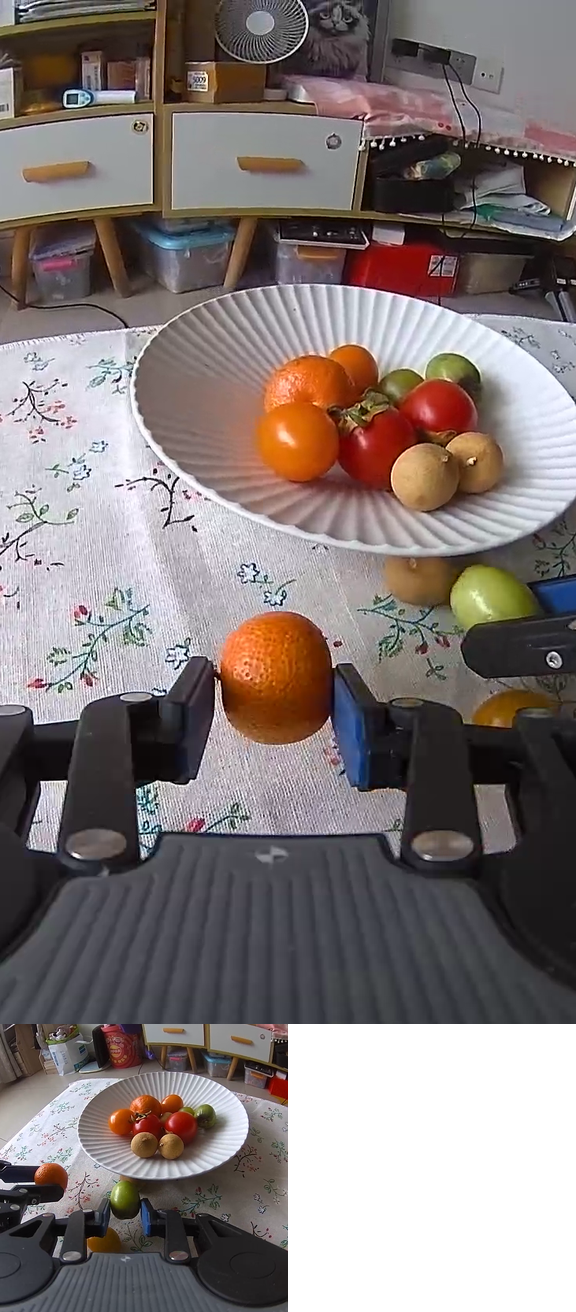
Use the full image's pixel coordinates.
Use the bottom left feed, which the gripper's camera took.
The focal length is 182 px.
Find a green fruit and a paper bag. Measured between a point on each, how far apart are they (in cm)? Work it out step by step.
Green fruit: pixel (125, 1199), depth ≈ 13.0 cm
Paper bag: pixel (67, 1056), depth ≈ 124.7 cm
Offset across the image ≈ 98.9 cm
Depth offset = 124.7 - 13.0 = 111.7 cm
Distance = √(offset across the image² + depth offset²) = √(98.9² + 111.7²) = 149.2 cm
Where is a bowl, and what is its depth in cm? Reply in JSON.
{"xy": [224, 1150], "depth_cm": 15.4}
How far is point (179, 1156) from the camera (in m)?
0.176
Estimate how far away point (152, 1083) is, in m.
0.267
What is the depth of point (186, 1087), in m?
0.251
